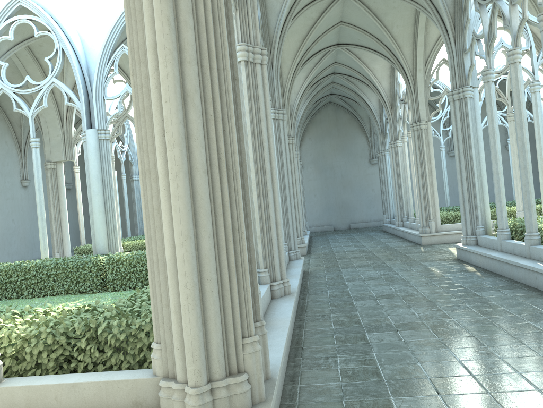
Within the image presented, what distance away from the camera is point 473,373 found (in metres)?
4.27

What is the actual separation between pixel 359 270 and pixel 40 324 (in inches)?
328

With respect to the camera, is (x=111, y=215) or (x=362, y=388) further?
(x=111, y=215)

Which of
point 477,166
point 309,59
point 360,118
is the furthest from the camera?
point 360,118

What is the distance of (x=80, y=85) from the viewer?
11956 millimetres

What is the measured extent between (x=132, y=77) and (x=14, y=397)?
2385mm

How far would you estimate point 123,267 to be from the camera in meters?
10.9

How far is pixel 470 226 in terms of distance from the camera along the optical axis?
11.1 meters

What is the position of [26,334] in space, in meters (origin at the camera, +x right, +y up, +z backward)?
(-1.94, -1.04, -3.73)

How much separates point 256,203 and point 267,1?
640 centimetres

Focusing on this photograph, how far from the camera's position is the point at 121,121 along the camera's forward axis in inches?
664

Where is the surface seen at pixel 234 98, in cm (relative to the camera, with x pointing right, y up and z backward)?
(-29, 81, -361)

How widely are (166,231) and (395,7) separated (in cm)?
1368

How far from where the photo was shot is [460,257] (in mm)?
11445

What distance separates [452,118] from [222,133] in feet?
31.2

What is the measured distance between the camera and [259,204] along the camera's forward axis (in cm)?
680

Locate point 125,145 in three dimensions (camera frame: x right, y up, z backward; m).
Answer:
(-7.40, 2.98, -23.92)

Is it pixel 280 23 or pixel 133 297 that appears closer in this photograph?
pixel 133 297

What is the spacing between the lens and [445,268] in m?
10.3

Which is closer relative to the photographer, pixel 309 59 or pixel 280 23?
pixel 280 23

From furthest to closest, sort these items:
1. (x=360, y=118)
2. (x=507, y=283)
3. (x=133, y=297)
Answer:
(x=360, y=118)
(x=507, y=283)
(x=133, y=297)

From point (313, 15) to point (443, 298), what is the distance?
33.9 ft

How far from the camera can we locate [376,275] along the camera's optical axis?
1024cm
